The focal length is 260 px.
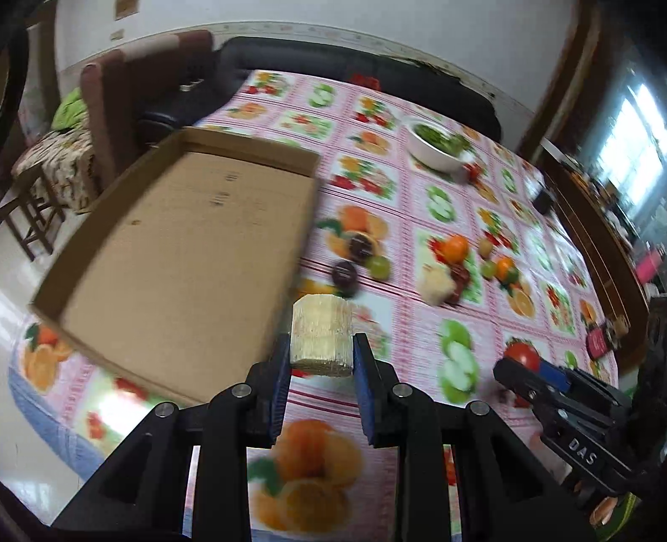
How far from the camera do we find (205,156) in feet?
1.007

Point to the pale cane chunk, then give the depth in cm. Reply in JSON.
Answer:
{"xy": [321, 335], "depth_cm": 10.7}

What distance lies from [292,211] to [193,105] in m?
1.288

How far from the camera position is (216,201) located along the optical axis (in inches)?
10.20

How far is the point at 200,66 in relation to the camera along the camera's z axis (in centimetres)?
111.1

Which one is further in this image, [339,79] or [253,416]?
[339,79]

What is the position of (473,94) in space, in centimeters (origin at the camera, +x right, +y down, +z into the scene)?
(90.6, -111.9, 119.0)

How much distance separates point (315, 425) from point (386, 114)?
575 millimetres

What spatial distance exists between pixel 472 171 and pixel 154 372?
594 mm

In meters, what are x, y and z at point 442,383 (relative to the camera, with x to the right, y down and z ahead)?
(0.098, 0.099, 0.201)

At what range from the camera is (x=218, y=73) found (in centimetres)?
112.3

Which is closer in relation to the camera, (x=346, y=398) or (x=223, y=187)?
(x=346, y=398)

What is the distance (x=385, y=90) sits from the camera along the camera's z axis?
1194 mm

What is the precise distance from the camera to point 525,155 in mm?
1281

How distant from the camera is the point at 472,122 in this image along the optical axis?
124.5 centimetres

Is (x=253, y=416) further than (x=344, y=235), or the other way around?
(x=344, y=235)

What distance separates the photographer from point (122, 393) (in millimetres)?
128

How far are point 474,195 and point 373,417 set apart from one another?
1.554 ft
